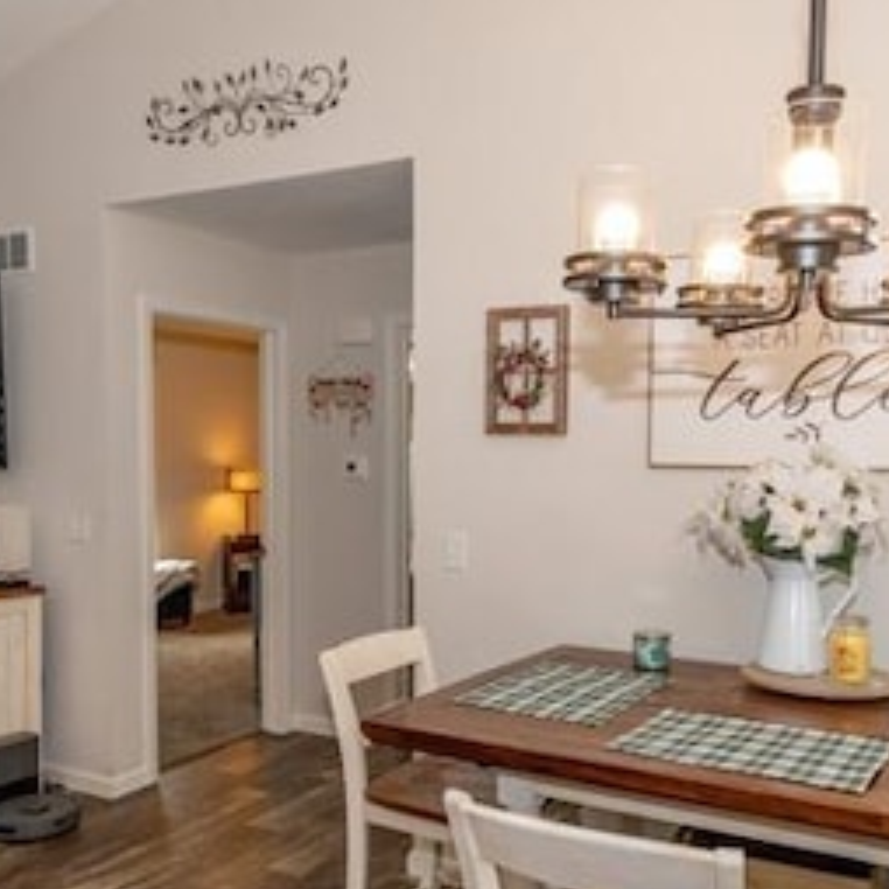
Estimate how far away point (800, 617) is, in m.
2.34
